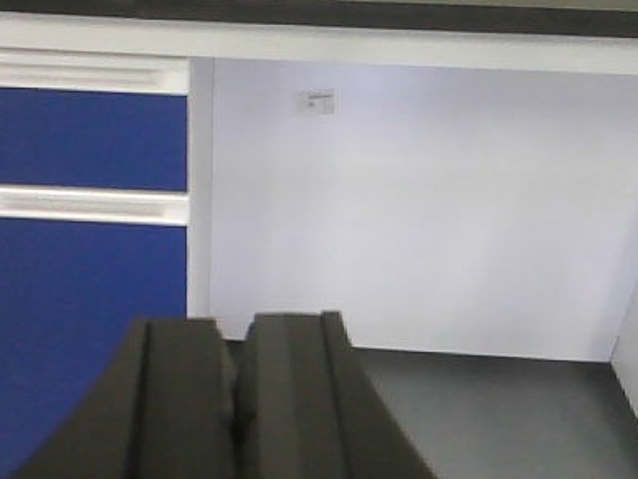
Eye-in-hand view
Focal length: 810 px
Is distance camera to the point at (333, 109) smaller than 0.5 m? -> No.
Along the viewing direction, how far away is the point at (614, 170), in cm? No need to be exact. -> 119 cm.
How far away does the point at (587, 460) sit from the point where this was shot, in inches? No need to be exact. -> 49 in.
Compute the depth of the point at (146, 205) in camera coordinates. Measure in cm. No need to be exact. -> 80 cm.
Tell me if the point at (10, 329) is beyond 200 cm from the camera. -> No.
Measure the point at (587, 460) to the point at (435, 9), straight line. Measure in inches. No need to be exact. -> 32 in.
